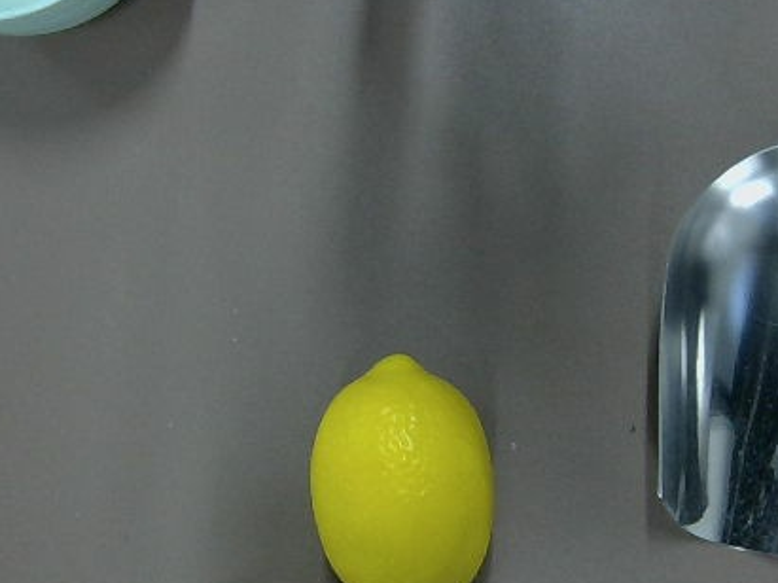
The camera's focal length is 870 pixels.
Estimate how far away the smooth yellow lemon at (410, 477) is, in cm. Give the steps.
Real size ≈ 7.4 cm
Edges: (342, 580), (464, 397)
Apparent size = √((464 - 342)² + (580 - 397)²) = 220 px
Depth = focal length · real size / apparent size = 870 · 7.4 / 220 = 29.3 cm
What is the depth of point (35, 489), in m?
0.368
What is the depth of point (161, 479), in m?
0.361
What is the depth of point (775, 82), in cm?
34.7
